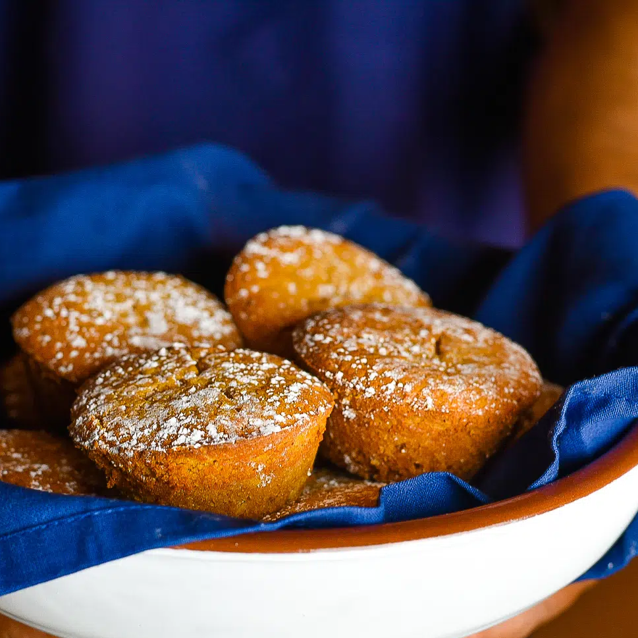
**Question:** Which is nearer to the camera, would you say: the white ceramic bowl at x=333, y=571 or point x=442, y=278?
**Answer:** The white ceramic bowl at x=333, y=571

**Question:** Which is nearer to the camera, would you say: point x=471, y=365 or point x=421, y=266?
**Answer:** Point x=471, y=365

**Question:** What is the Euclidean distance between the golden brown muffin at x=204, y=428 and the white ceramic bowl at x=333, y=571 (inches)?
**Answer:** 2.5 inches

**Question:** So how far away from us is the golden brown muffin at x=204, y=428 in this picture (inches)?
**Answer:** 13.4 inches

**Question:** How far back from the lens is point x=216, y=409 (inches)?
**Answer:** 13.7 inches

**Question:** How distant is point x=421, y=266 from point x=216, y=409 (inches)?
**Answer:** 6.6 inches

**Question:** How far does point x=442, y=278 sit from point x=471, y=365 (inches)?
**Answer:** 4.1 inches

